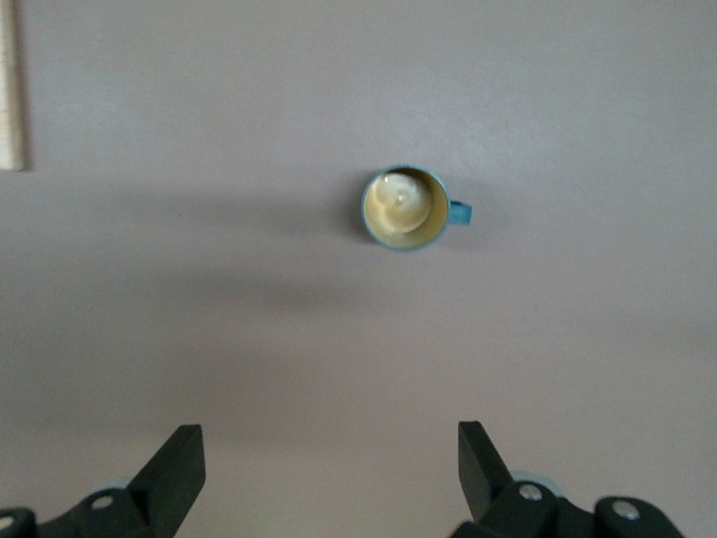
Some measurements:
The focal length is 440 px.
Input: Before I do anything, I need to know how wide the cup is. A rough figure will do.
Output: 97 mm
